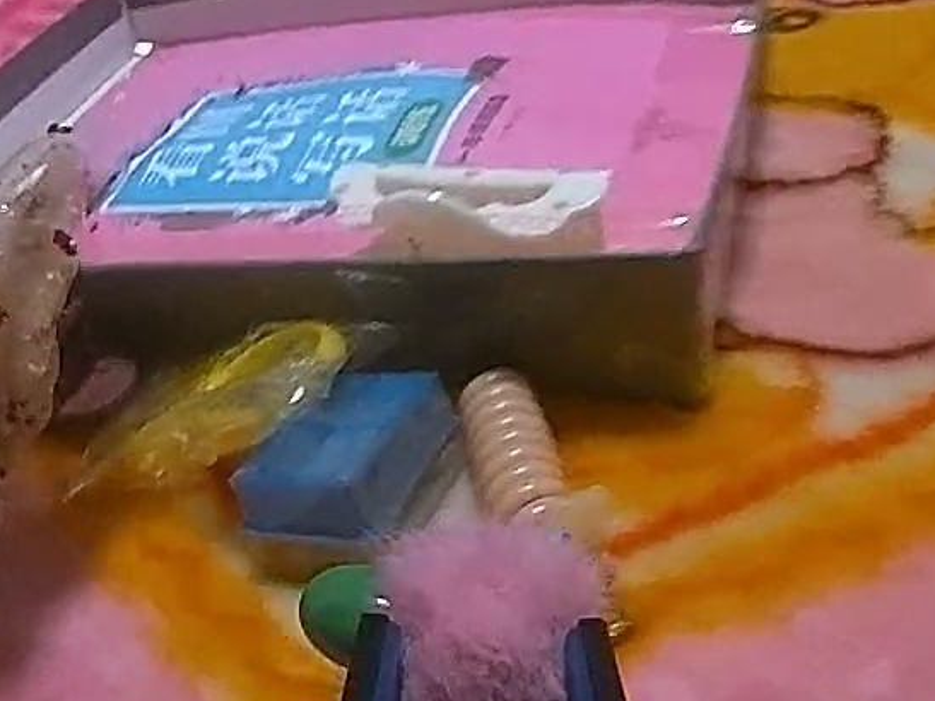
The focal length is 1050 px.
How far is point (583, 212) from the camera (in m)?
0.248
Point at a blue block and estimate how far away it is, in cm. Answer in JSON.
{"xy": [342, 467], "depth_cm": 19.7}
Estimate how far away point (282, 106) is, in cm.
37.5
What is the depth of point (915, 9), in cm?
35.8
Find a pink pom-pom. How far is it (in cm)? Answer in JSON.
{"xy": [486, 607], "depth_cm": 11.9}
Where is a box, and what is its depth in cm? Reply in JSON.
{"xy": [334, 74], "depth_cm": 39.5}
